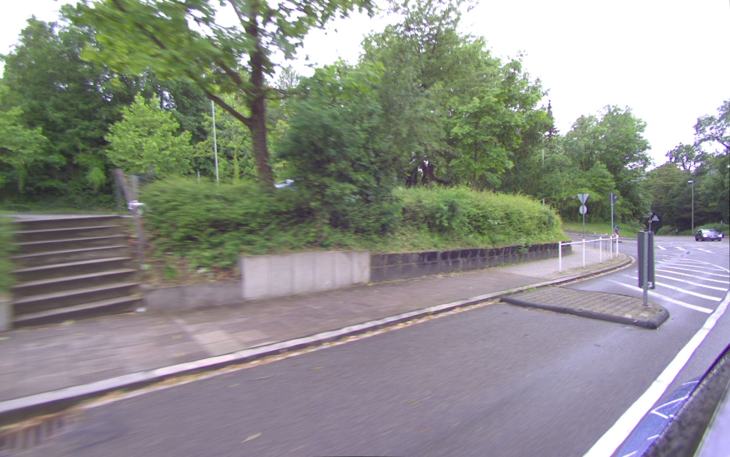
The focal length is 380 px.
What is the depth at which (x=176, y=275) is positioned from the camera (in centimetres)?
622

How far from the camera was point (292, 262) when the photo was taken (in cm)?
725

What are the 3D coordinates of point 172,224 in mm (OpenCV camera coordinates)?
(-3402, 10, 6861)

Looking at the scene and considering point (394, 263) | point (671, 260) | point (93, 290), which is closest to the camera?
point (93, 290)

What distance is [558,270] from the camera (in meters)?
11.4

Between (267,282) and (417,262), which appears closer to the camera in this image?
(267,282)

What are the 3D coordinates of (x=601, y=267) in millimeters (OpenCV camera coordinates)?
(8102, 1397, 12651)

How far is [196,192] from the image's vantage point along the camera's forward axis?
724cm

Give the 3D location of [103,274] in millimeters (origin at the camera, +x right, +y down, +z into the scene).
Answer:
(-3993, 759, 5875)

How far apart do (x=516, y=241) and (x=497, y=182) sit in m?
10.4

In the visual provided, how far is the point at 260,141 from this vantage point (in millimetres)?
8778

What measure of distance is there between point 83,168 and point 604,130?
204 feet

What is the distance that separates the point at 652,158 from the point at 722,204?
138 feet

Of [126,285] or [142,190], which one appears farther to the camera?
[142,190]

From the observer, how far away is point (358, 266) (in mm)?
8310

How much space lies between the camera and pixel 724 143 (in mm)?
58675

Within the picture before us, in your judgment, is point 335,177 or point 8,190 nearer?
point 335,177

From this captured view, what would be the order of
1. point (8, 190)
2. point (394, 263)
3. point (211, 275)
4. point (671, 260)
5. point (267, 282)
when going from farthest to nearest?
point (8, 190) → point (671, 260) → point (394, 263) → point (267, 282) → point (211, 275)

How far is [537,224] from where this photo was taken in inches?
625

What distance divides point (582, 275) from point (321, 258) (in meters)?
7.94

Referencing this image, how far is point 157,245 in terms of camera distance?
6.80m

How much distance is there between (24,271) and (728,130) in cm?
7784

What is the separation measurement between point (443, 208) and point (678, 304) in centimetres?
560
